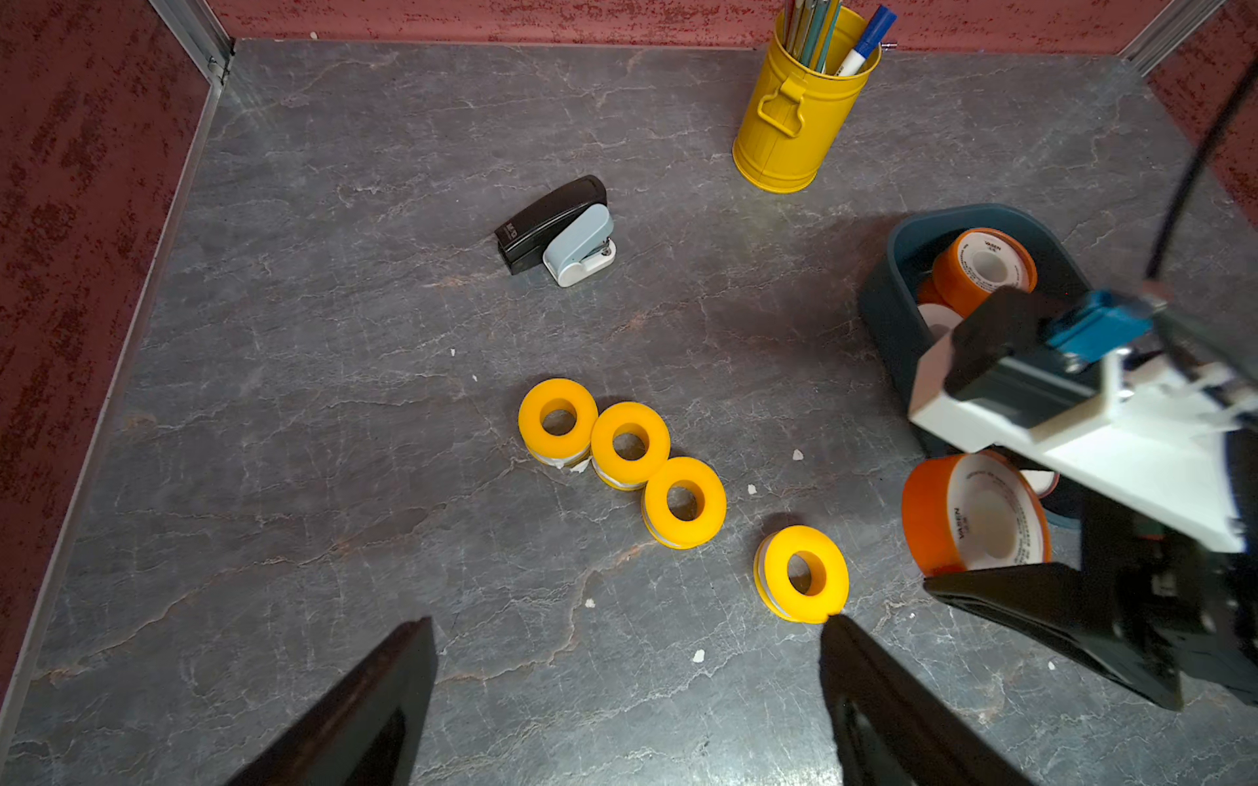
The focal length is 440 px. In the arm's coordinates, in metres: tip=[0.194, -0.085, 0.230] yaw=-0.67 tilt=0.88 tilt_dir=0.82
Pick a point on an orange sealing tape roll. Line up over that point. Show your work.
Orange sealing tape roll: pixel (972, 511)
Spot straight below the gripper: (595, 608)
Error right in the image ≈ 0.181 m
Error up in the image ≈ 0.041 m
Image right, in the arm's axes = (cos(yaw), sin(yaw)) = (cos(-0.67), sin(-0.67)) = (0.784, -0.621)
Image up, in the arm's axes = (-sin(yaw), cos(yaw)) = (0.621, 0.784)
Move = error right × image right + error up × image up = 0.181 × (0.784, -0.621) + 0.041 × (0.621, 0.784) = (0.167, -0.080) m
Target = tip + move = (0.194, -0.085) + (0.167, -0.080) = (0.361, -0.165) m
Distance to move = √(0.167² + (-0.080)²) = 0.185 m
Lined up before the move (within 0.02 m)? 0.185 ≥ 0.02, so no
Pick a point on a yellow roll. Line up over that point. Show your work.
Yellow roll: pixel (688, 473)
Spot straight below the gripper: (595, 608)
Error right in the image ≈ 0.064 m
Error up in the image ≈ 0.082 m
Image right, in the arm's axes = (cos(yaw), sin(yaw)) = (cos(-0.67), sin(-0.67)) = (0.784, -0.621)
Image up, in the arm's axes = (-sin(yaw), cos(yaw)) = (0.621, 0.784)
Move = error right × image right + error up × image up = 0.064 × (0.784, -0.621) + 0.082 × (0.621, 0.784) = (0.101, 0.025) m
Target = tip + move = (0.194, -0.085) + (0.101, 0.025) = (0.295, -0.060) m
Distance to move = √(0.101² + 0.025²) = 0.104 m
Lined up before the move (within 0.02 m)? 0.104 ≥ 0.02, so no
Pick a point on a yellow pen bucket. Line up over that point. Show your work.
Yellow pen bucket: pixel (801, 102)
Spot straight below the gripper: (595, 608)
Error right in the image ≈ 0.162 m
Error up in the image ≈ 0.358 m
Image right, in the arm's axes = (cos(yaw), sin(yaw)) = (cos(-0.67), sin(-0.67)) = (0.784, -0.621)
Image up, in the arm's axes = (-sin(yaw), cos(yaw)) = (0.621, 0.784)
Move = error right × image right + error up × image up = 0.162 × (0.784, -0.621) + 0.358 × (0.621, 0.784) = (0.349, 0.180) m
Target = tip + move = (0.194, -0.085) + (0.349, 0.180) = (0.543, 0.095) m
Distance to move = √(0.349² + 0.180²) = 0.393 m
Lined up before the move (within 0.02 m)? 0.393 ≥ 0.02, so no
